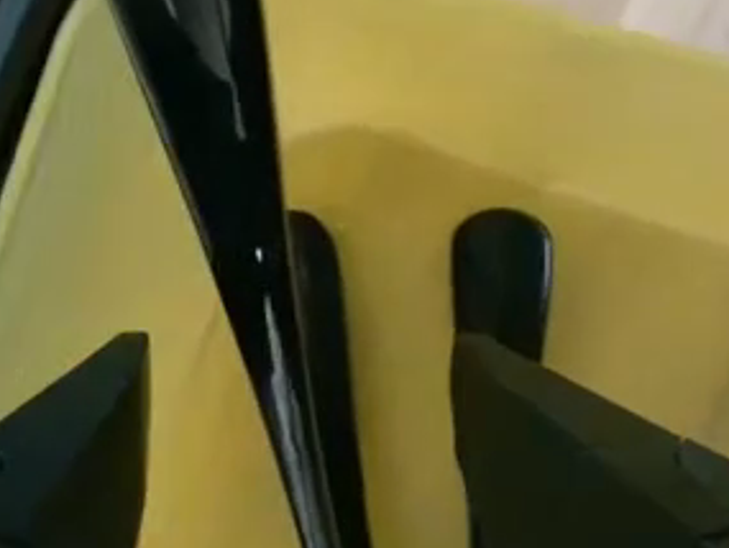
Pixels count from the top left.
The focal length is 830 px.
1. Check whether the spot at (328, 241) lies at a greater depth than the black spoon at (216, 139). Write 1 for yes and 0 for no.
1
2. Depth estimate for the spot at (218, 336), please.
0.156 m
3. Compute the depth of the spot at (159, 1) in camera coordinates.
0.084 m
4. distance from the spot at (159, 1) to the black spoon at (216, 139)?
0.016 m
